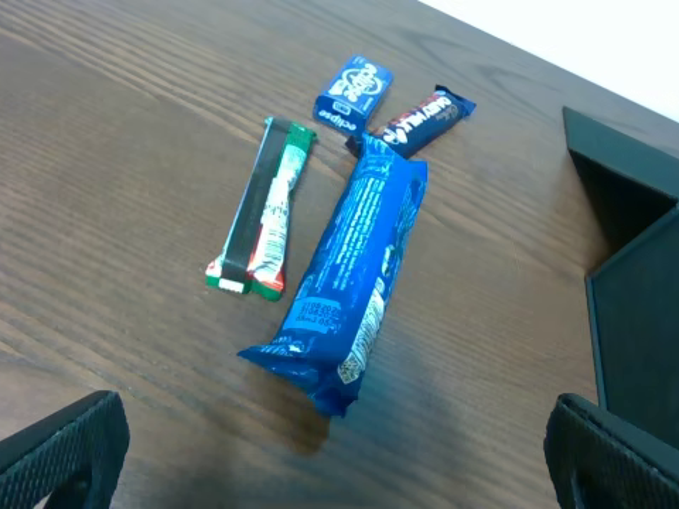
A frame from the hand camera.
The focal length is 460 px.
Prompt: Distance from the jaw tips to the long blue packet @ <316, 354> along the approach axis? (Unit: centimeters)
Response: 8.1

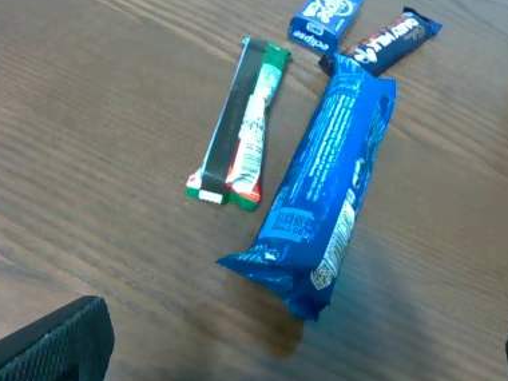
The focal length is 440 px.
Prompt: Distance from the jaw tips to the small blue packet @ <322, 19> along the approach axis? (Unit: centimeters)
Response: 28.0

